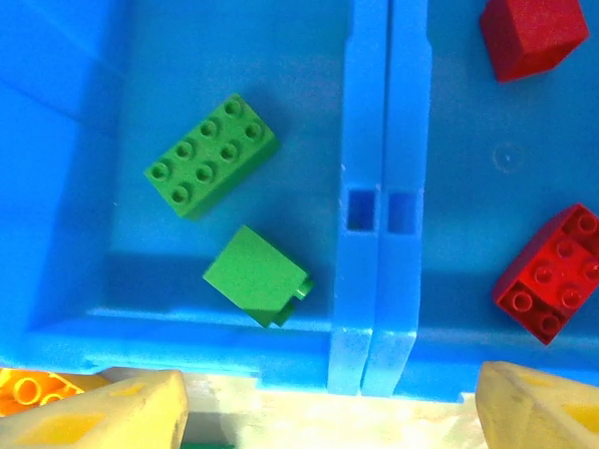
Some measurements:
If the robot collected items in top-down order as shown in the photo, which of the red lego at pixel column 574, row 251 or the green lego at pixel column 233, row 140 would be collected earlier? Answer: the green lego
If something is placed just left of the green lego at pixel column 233, row 140 in the picture, is it on the side of the green lego at pixel column 233, row 140 that faces the red lego at pixel column 574, row 251? Answer: no
A point further along the ray from the green lego at pixel column 233, row 140 past the red lego at pixel column 574, row 251 lies on which side of the red lego at pixel column 574, row 251, left or right? Answer: right
